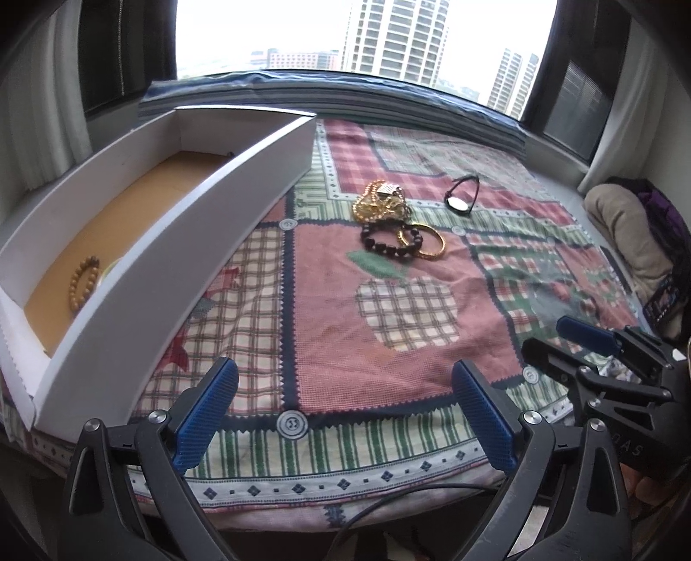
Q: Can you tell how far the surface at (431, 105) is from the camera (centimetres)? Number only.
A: 58.8
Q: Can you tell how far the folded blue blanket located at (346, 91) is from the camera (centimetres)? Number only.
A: 55.0
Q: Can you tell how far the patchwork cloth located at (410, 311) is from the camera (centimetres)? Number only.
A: 26.8
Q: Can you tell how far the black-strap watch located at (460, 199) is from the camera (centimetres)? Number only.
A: 42.7
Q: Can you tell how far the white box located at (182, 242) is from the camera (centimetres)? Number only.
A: 18.7
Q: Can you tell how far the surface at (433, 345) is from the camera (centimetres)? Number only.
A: 23.4
